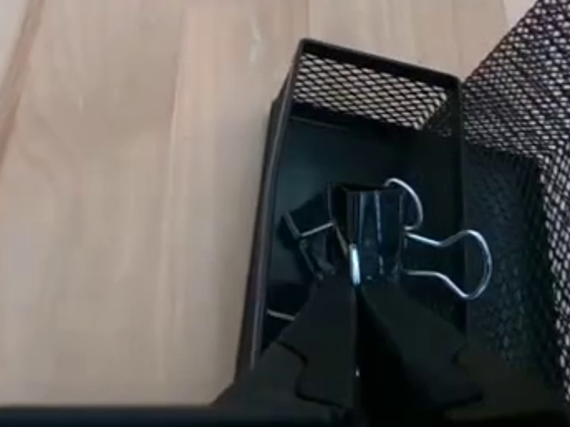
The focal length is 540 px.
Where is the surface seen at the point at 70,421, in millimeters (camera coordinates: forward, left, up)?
(35, 14, -13)

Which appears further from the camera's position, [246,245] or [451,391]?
[246,245]

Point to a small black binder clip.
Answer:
[350, 227]

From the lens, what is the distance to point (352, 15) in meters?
0.217

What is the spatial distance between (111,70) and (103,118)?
0.061 feet

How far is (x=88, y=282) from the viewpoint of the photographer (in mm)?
154

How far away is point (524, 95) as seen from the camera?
0.489ft

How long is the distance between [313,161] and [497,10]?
0.418 ft

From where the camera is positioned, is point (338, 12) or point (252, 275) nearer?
point (252, 275)

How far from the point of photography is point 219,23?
0.652 feet

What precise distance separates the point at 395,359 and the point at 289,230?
10.3cm

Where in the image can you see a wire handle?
(350, 267)

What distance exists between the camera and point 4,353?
0.143m

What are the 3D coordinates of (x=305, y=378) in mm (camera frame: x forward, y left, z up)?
(64, -3, -20)

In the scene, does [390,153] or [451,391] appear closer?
[451,391]

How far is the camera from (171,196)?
17.0cm

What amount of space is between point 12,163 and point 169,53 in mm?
64

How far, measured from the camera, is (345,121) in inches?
7.61

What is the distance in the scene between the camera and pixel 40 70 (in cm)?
17.4
